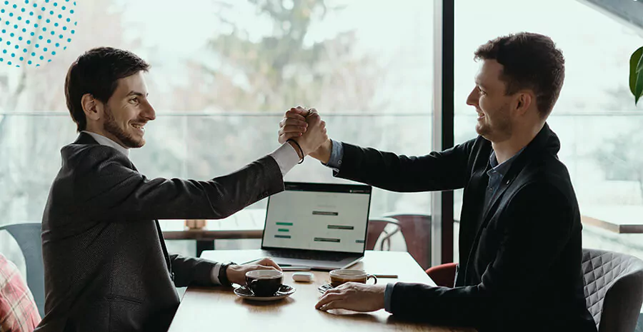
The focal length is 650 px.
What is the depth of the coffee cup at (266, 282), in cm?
171.8
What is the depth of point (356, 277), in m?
1.79
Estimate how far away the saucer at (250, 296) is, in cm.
174.7
